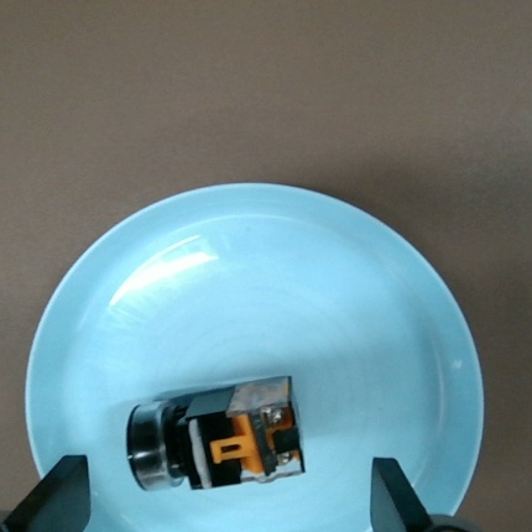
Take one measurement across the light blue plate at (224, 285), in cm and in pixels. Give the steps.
Physical span ≈ 18.2 cm
Edges: (27, 388), (481, 388)
Span in the image = 481 - 27 = 454 px
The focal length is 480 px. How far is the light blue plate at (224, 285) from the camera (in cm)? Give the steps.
Depth = focal length * physical span / span in the image = 480 * 18.2 / 454 = 19.2 cm
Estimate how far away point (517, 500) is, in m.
0.211
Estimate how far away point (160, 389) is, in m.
0.208
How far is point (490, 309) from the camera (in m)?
0.201
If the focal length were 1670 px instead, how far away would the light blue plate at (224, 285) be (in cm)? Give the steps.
Depth = focal length * physical span / span in the image = 1670 * 18.2 / 454 = 66.9 cm
